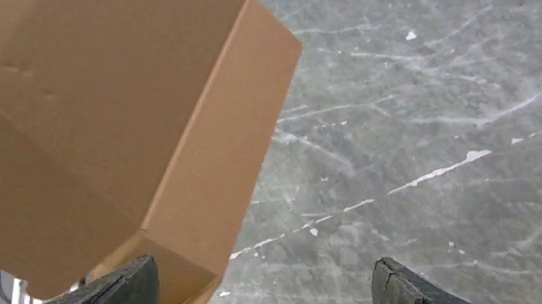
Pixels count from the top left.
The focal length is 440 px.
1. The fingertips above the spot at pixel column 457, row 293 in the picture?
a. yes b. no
a
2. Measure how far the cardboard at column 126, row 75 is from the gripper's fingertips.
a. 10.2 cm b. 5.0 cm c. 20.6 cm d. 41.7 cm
a
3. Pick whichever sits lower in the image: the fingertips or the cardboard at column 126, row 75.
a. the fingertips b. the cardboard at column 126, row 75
a
